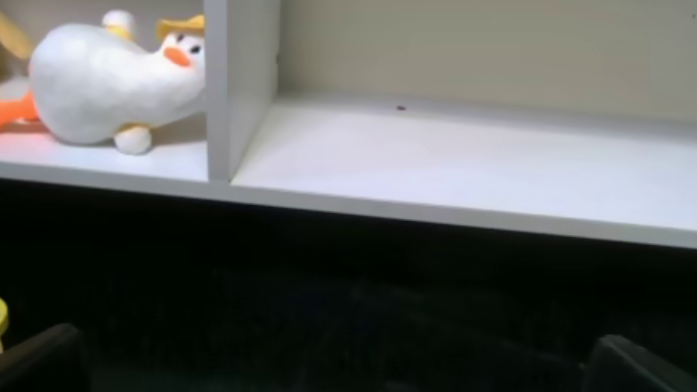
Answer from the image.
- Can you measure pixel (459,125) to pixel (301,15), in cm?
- 16.0 centimeters.
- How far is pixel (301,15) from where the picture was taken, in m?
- 0.433 meters.
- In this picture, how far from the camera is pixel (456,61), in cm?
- 44.7 centimeters.
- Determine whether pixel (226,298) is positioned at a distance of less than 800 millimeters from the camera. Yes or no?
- Yes.
